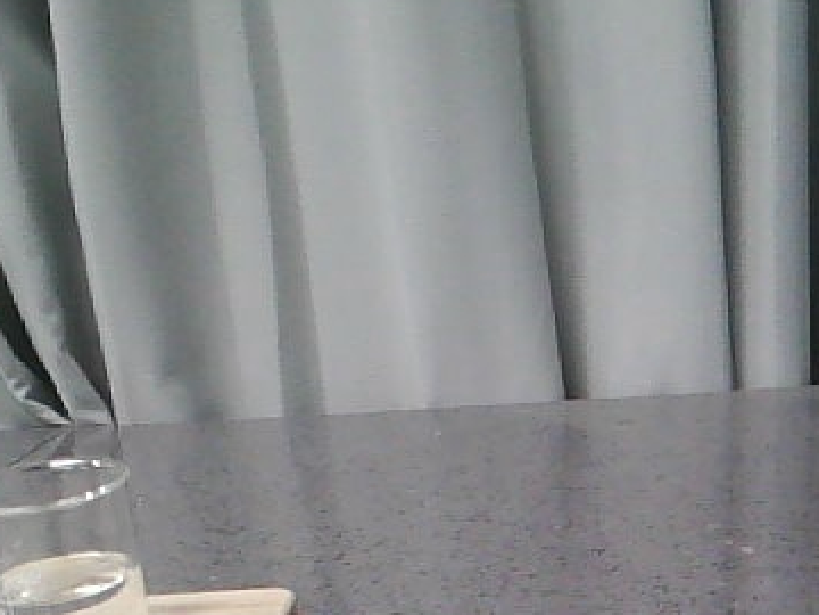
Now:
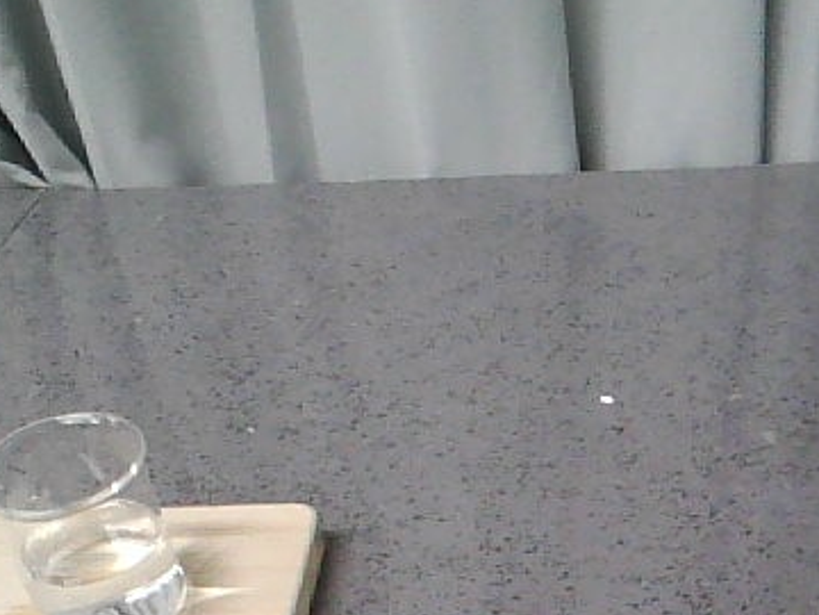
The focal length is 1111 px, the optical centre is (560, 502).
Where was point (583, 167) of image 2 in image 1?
[568, 396]
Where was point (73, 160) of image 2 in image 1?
[98, 399]
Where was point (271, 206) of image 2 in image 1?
[277, 427]
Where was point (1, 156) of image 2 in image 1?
[31, 395]
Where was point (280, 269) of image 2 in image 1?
[281, 465]
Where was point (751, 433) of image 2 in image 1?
[731, 548]
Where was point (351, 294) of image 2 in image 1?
[346, 477]
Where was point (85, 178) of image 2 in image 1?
[106, 416]
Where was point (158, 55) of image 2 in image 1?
[185, 307]
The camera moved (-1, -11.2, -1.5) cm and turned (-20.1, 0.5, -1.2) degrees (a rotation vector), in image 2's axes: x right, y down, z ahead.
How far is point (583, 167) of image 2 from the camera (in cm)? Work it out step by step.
In image 1: (568, 396)
Lens distortion: small
With the camera's turn undone = (568, 396) rotated by (20.1, -0.5, 1.2) degrees = (565, -29)
Parallax in y = -29 - 167 = -196 px
Pixels from centre = -29 - 502 = -531 px
Depth = (focal length * move down - pixels from centre * move ahead) / parallax = (1111 * (-11.2) - (-531) * (-1.5)) / (-196) = (-12443.2 - 796.5) / (-196) = -13239.7 / (-196) = 67.5 cm
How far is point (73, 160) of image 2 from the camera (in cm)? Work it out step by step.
In image 1: (98, 399)
Lens distortion: small
With the camera's turn undone = (98, 399) rotated by (20.1, -0.5, 1.2) degrees = (44, -38)
Parallax in y = -38 - 160 = -198 px
Pixels from centre = -38 - 502 = -540 px
Depth = (focal length * move down - pixels from centre * move ahead) / parallax = (1111 * (-11.2) - (-540) * (-1.5)) / (-198) = (-12443.2 - 810) / (-198) = -13253.2 / (-198) = 66.9 cm
